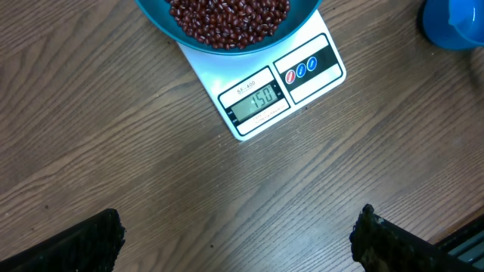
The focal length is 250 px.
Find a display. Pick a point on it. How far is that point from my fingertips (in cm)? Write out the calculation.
Where the fingertips would meet: at (240, 223), depth ≈ 9.5 cm
Display: at (262, 98), depth ≈ 28.6 cm
Forward = object depth − fingertip depth = 28.6 − 9.5 = 19.1 cm
Right of the fingertips ≈ 2.4 cm
Down from the fingertips ≈ -7.8 cm
Total distance = √(forward² + right² + down²) = √(19.1² + 2.4² + (-7.8)²) = 20.8 cm
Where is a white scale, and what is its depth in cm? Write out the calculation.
Location: (262, 83)
Opposite edges: (209, 94), (325, 25)
Size in the image = √((325 − 209)² + (94 − 25)²) = 135 px
Actual size ≈ 15.3 cm
Distance = focal length × actual size / size in the image = 250 × 15.3 / 135 = 28.3 cm
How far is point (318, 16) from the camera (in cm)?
27.4
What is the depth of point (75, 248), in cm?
7.1
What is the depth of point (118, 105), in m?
0.292
